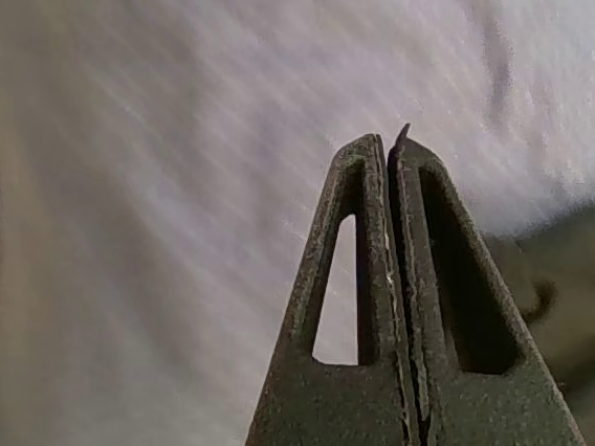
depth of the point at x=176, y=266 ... 8.4 in
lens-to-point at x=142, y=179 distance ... 8.4 in
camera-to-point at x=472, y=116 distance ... 9.1 in
